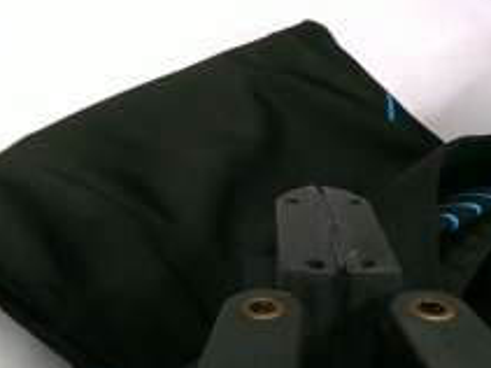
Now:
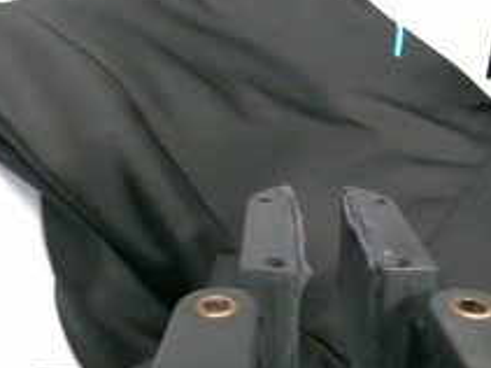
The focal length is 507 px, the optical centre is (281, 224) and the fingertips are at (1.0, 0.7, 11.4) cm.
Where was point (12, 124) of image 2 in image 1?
[24, 284]
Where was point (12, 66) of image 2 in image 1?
[19, 221]
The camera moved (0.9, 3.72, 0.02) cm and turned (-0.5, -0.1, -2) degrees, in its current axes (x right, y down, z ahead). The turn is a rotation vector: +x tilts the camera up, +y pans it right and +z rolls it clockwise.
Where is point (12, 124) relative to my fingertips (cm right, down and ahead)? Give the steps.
In image 1: (24, 284)
Lens distortion: small
Corrected for the turn = (24, 284) rotated by (0.5, 0.1, 2) degrees = (23, 270)
Disparity in y = 270 - 124 = 146 px
Pixels from centre = 270 - 224 = 46 px
Depth = (focal length * move down - pixels from centre * move ahead) / disparity = (507 * 3.72 - 46 * 0.02) / 146 = (1886.04 - 0.92) / 146 = 1885.12 / 146 = 12.9 cm
Right of the camera = (x - centre x) * depth / focal length = (12 - 281) * 12.9 / 507 = -6.8 cm
Down from the camera = (y - centre y) * depth / focal length = (124 - 224) * 12.9 / 507 = -2.5 cm
Offset = (right, down, depth) - fingertips = (-6.8, -2.5, 12.9) - (1.0, 0.7, 11.4) = (-7.8, -3.2, 1.5) cm
Would the fingertips close on that exact spot? no
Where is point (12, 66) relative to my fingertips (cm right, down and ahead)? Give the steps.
In image 1: (19, 221)
Lens distortion: small
Corrected for the turn = (19, 221) rotated by (0.5, 0.1, 2) degrees = (20, 207)
Disparity in y = 207 - 66 = 141 px
Pixels from centre = 207 - 224 = -17 px
Depth = (focal length * move down - pixels from centre * move ahead) / disparity = (507 * 3.72 - (-17) * 0.02) / 141 = (1886.04 - (-0.34)) / 141 = 1886.38 / 141 = 13.4 cm
Right of the camera = (x - centre x) * depth / focal length = (12 - 281) * 13.4 / 507 = -7.1 cm
Down from the camera = (y - centre y) * depth / focal length = (66 - 224) * 13.4 / 507 = -4.2 cm
Offset = (right, down, depth) - fingertips = (-7.1, -4.2, 13.4) - (1.0, 0.7, 11.4) = (-8.1, -4.9, 2.0) cm
Would the fingertips close on that exact spot? no
